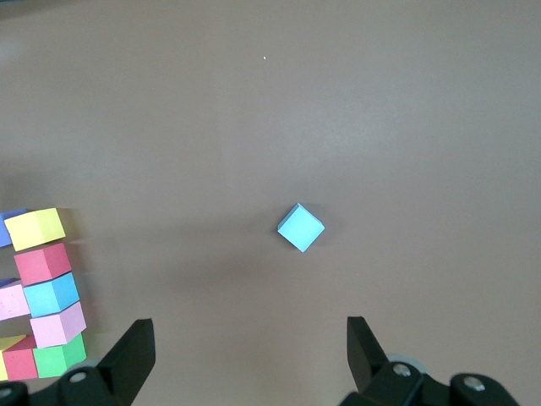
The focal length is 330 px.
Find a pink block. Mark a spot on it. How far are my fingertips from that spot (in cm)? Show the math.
Where the fingertips would meet: at (251, 323), depth ≈ 16.4 cm
Pink block: at (38, 266), depth ≈ 61.6 cm
Ahead = object depth - fingertip depth = 61.6 - 16.4 = 45.2 cm
Right of the fingertips ≈ -43.5 cm
Down from the fingertips ≈ 5.8 cm
Total distance = √(ahead² + right² + down²) = √(45.2² + (-43.5)² + 5.8²) = 63.0 cm
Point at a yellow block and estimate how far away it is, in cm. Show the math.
Location: (32, 228)
Edges: (30, 212), (40, 244)
Size in the image = √((40 - 30)² + (244 - 212)²) = 34 px
Real size ≈ 6.0 cm
Depth = focal length × real size / size in the image = 330 × 6.0 / 34 = 58.2 cm
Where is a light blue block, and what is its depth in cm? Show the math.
Location: (299, 227)
Edges: (287, 216), (314, 239)
Size in the image = √((314 - 287)² + (239 - 216)²) = 35 px
Real size ≈ 6.4 cm
Depth = focal length × real size / size in the image = 330 × 6.4 / 35 = 60.3 cm
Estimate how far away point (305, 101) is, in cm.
61.0
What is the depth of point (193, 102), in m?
0.621
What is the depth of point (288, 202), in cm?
63.5
